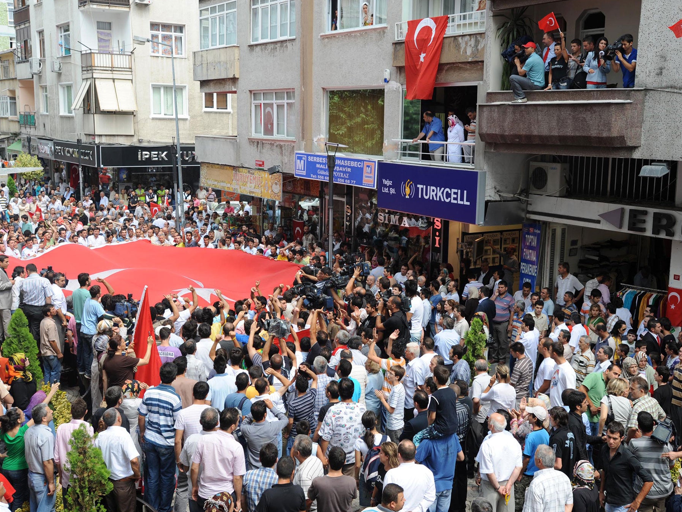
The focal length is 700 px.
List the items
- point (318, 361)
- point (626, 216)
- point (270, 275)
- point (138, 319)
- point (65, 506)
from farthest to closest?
point (270, 275) → point (626, 216) → point (138, 319) → point (318, 361) → point (65, 506)

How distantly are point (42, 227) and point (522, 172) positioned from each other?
621 inches

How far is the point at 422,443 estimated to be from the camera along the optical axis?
25.4 ft

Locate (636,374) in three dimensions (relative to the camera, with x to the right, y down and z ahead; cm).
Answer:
(409, 163, 971)

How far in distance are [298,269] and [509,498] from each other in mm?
10483

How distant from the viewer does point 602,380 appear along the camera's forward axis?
30.7 feet

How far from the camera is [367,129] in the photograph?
19916mm

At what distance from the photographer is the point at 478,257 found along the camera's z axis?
1777cm

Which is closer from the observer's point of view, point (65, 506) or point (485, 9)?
point (65, 506)

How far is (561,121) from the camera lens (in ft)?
44.7

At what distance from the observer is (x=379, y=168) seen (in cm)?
1805

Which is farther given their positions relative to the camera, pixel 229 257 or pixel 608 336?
pixel 229 257

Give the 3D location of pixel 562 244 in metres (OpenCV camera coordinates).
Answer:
(5.16, -0.26, 16.32)

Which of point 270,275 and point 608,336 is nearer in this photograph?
point 608,336

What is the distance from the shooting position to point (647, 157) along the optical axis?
1246cm

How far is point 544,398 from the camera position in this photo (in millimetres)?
9271

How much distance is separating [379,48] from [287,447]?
40.9ft

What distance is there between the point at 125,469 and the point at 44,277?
283 inches

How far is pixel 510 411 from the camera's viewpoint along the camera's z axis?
28.4 feet

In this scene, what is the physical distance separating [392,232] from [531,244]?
4.68 m

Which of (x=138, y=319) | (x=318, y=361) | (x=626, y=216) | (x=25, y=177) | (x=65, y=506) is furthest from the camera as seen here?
(x=25, y=177)

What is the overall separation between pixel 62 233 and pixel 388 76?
38.1ft

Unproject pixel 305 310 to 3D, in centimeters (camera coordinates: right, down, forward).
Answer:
(-62, 96, 1228)
